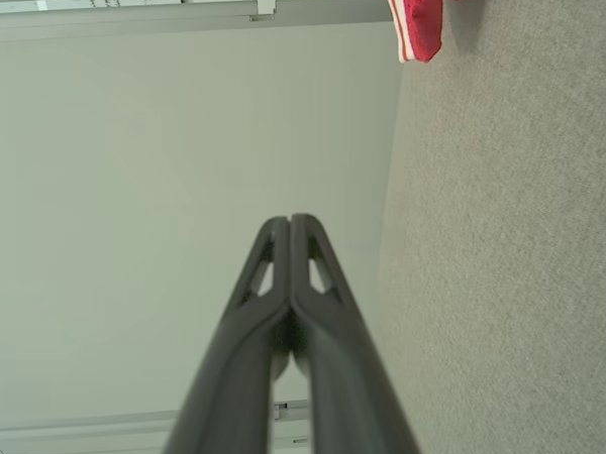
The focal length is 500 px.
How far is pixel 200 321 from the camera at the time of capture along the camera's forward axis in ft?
3.502

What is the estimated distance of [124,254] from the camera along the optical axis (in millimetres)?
933

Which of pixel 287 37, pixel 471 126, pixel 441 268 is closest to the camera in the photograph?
pixel 471 126

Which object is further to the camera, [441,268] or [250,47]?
[250,47]

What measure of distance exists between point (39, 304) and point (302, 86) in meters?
0.679

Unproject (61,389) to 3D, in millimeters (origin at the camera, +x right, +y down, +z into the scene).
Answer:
(-556, 377, 1152)

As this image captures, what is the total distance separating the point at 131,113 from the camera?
76.0 centimetres

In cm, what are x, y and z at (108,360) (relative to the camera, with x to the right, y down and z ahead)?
(-42.8, 29.7, 111.1)

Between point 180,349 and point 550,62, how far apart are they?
3.387 feet

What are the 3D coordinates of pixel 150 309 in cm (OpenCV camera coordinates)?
(-30.9, 16.9, 102.8)

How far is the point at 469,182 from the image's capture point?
0.303 m

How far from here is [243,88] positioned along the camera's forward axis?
75.7 centimetres

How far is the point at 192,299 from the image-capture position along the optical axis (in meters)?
1.026

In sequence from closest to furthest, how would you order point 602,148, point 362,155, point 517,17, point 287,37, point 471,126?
1. point 602,148
2. point 517,17
3. point 471,126
4. point 287,37
5. point 362,155

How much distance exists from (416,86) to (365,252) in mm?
628

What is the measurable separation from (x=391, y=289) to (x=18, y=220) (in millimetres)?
687

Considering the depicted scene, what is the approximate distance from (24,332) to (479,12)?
3.503ft

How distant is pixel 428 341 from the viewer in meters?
0.404

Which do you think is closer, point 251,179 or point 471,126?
point 471,126

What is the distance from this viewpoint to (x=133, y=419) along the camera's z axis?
123.7cm

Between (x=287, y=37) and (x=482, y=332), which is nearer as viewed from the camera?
(x=482, y=332)

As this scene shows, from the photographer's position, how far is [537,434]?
0.259 metres

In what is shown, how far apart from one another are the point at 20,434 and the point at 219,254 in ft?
2.411
